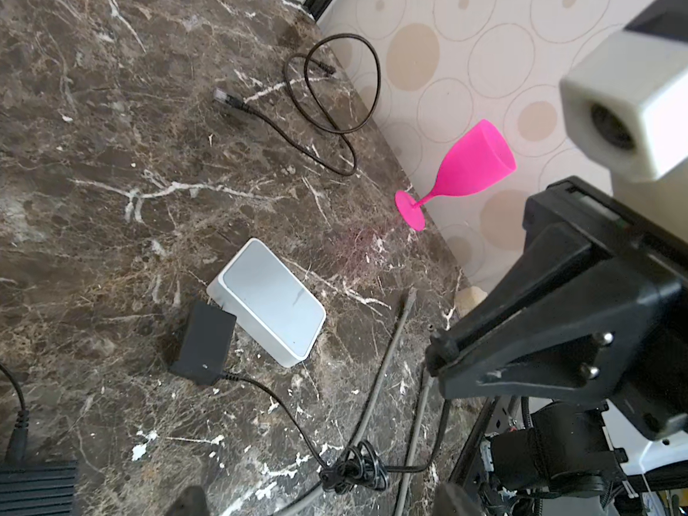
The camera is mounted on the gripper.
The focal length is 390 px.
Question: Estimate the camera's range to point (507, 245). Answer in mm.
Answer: I'd estimate 748 mm.

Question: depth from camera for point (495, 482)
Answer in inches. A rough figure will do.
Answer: Approximately 19 in.

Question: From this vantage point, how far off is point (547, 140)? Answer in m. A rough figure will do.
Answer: Maybe 0.68 m.

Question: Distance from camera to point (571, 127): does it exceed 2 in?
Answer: Yes

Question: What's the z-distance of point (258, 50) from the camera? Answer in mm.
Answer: Approximately 576 mm.

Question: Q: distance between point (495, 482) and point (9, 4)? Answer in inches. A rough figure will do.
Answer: ~26 in

